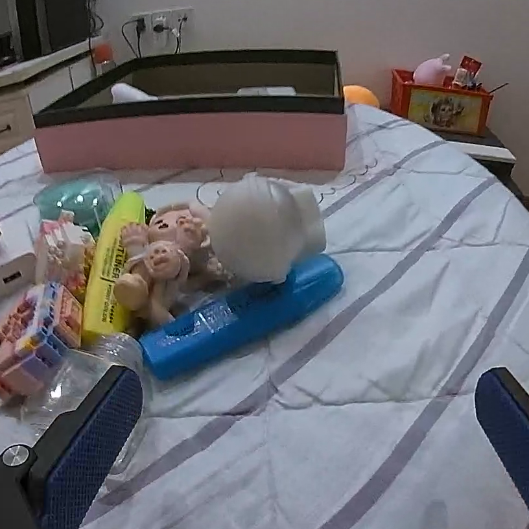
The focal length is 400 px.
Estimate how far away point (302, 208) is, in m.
0.18
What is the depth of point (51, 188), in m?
0.23
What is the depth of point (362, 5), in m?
1.18
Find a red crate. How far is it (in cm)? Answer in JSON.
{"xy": [443, 105], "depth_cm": 119.0}
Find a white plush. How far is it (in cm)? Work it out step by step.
Position in the image: (262, 229)
Opposite edges: (244, 179), (287, 274)
Apparent size = sqrt((287 - 244)^2 + (274 - 179)^2) = 104 px
True size ≈ 4.5 cm
Depth = focal length * true size / apparent size = 400 * 4.5 / 104 = 17.3 cm
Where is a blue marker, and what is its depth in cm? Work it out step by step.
Position in the image: (242, 313)
Opposite edges: (231, 292), (255, 343)
Apparent size = sqrt((255 - 231)^2 + (343 - 292)^2) = 56 px
True size ≈ 2.5 cm
Depth = focal length * true size / apparent size = 400 * 2.5 / 56 = 17.9 cm
